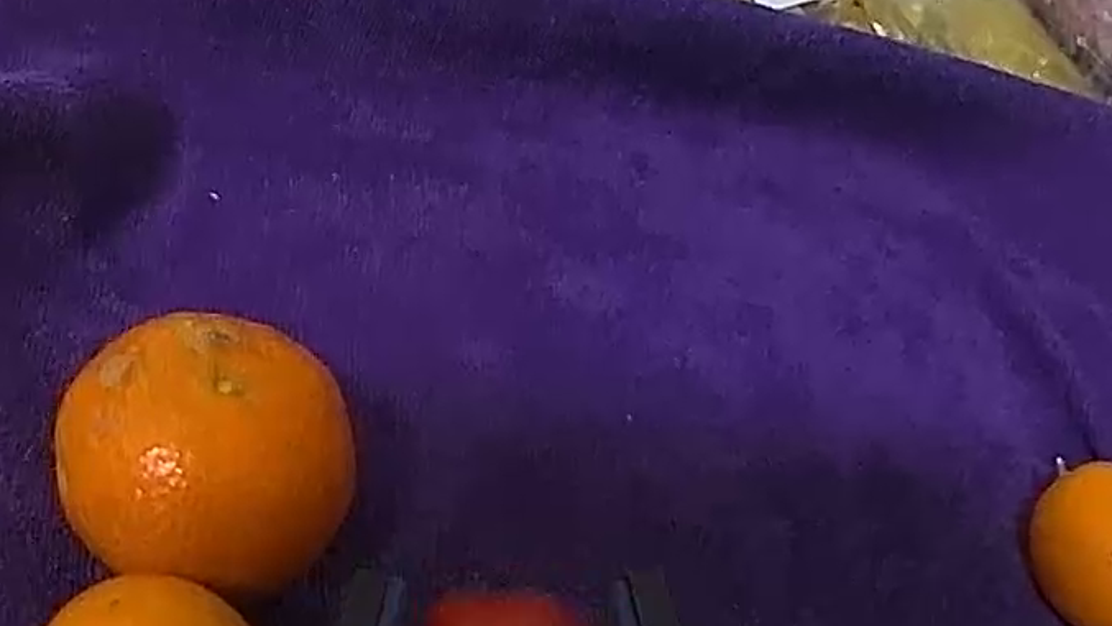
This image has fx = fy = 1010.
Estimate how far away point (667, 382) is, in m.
0.193
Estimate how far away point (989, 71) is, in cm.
26.3
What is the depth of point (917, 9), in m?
0.289
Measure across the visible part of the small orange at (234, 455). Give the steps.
True size ≈ 4.1 cm
Edge pixels: (54, 421), (353, 478)
Apparent size = √((353 - 54)² + (478 - 421)²) = 304 px
